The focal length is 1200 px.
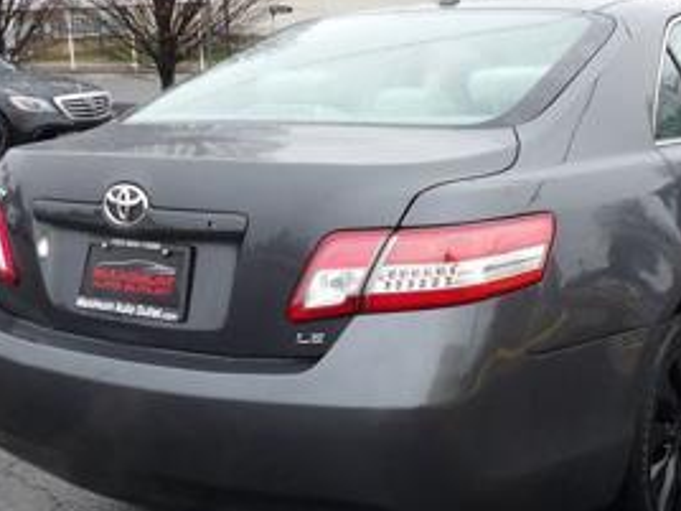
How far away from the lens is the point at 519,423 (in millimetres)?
2612

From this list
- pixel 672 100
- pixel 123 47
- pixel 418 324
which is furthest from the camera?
pixel 123 47

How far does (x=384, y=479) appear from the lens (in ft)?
8.24

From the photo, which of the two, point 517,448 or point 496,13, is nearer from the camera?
point 517,448

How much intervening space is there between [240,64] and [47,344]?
143 centimetres

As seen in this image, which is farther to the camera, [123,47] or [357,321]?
[123,47]

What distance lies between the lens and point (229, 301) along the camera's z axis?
2710 millimetres

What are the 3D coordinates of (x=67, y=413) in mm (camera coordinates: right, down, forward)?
(-647, 378, 2919)

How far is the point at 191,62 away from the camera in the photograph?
23264 mm

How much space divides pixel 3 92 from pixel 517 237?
11792mm

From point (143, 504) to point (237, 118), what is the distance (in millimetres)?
1128

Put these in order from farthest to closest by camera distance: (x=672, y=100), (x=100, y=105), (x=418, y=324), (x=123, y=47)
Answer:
1. (x=123, y=47)
2. (x=100, y=105)
3. (x=672, y=100)
4. (x=418, y=324)

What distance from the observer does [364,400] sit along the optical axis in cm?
249

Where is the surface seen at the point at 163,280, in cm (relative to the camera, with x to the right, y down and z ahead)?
(-41, 6, 283)

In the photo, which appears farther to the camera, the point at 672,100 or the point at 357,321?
the point at 672,100

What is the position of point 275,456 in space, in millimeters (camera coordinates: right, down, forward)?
(-138, 434, 2588)

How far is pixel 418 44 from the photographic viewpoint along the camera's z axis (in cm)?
376

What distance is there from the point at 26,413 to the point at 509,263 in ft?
4.20

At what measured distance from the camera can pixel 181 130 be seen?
10.7 ft

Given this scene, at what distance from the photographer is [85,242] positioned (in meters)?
3.00

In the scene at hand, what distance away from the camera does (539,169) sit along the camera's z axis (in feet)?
9.17

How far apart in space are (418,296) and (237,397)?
0.46 metres

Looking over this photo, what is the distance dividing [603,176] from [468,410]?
30.2 inches
